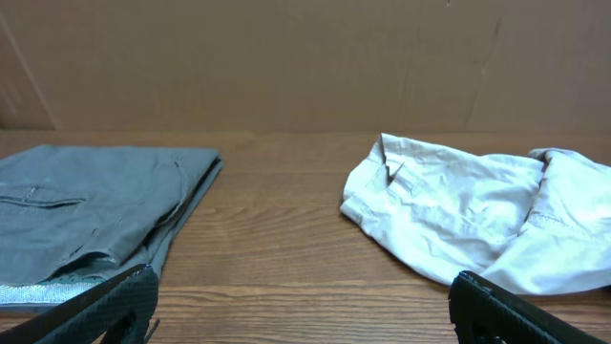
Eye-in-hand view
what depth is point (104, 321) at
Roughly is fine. 7 cm
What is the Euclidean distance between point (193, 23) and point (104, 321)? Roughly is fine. 53 cm
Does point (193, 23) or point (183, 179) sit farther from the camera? Point (193, 23)
